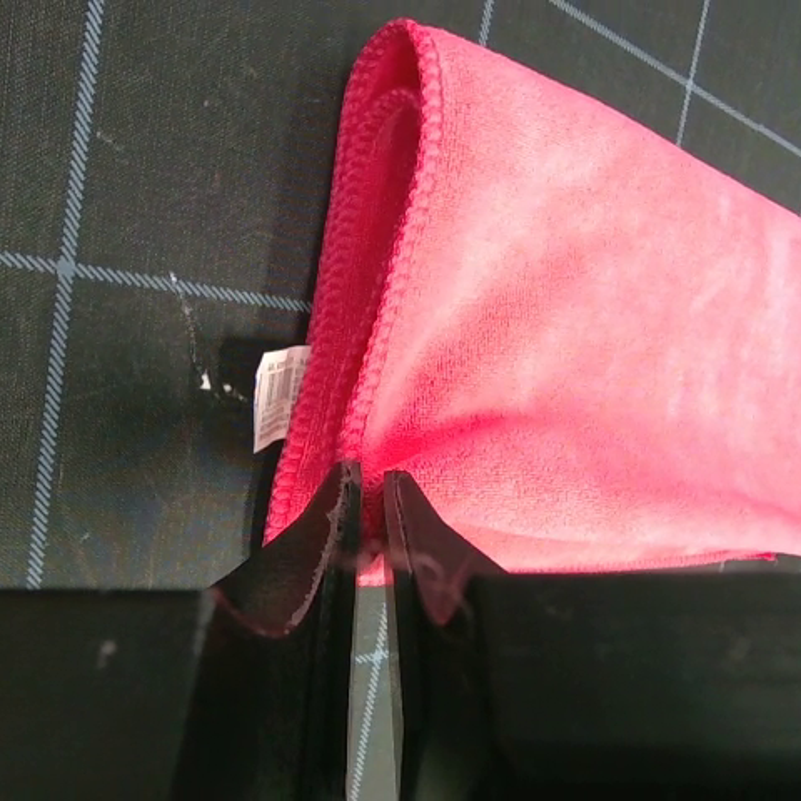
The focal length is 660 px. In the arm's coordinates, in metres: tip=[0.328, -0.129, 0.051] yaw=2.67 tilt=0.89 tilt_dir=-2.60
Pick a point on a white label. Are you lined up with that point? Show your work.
White label: pixel (281, 371)
Going straight down, the gripper lands at: (322, 463)
Offset right in the picture ≈ -0.008 m
Offset up in the picture ≈ 0.024 m
Picture right, in the arm's axes = (cos(yaw), sin(yaw)) = (cos(2.67), sin(2.67)) = (-0.891, 0.454)
Picture up, in the arm's axes = (-sin(yaw), cos(yaw)) = (-0.454, -0.891)
Move = offset right · picture right + offset up · picture up = -0.008 · (-0.891, 0.454) + 0.024 · (-0.454, -0.891) = (-0.004, -0.025) m
Target = tip + move = (0.328, -0.129) + (-0.004, -0.025) = (0.324, -0.154) m
Distance to move = √((-0.004)² + (-0.025)²) = 0.025 m
Lined up (within 0.02 m)? 0.025 ≥ 0.02, so no
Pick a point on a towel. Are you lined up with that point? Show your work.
Towel: pixel (608, 351)
Going straight down, the gripper lands at: (322, 463)
Offset right in the picture ≈ 0.108 m
Offset up in the picture ≈ 0.025 m
Picture right, in the arm's axes = (cos(yaw), sin(yaw)) = (cos(2.67), sin(2.67)) = (-0.891, 0.454)
Picture up, in the arm's axes = (-sin(yaw), cos(yaw)) = (-0.454, -0.891)
Move = offset right · picture right + offset up · picture up = 0.108 · (-0.891, 0.454) + 0.025 · (-0.454, -0.891) = (-0.108, 0.027) m
Target = tip + move = (0.328, -0.129) + (-0.108, 0.027) = (0.220, -0.102) m
Distance to move = √((-0.108)² + 0.027²) = 0.111 m
Lined up (within 0.02 m)? 0.111 ≥ 0.02, so no
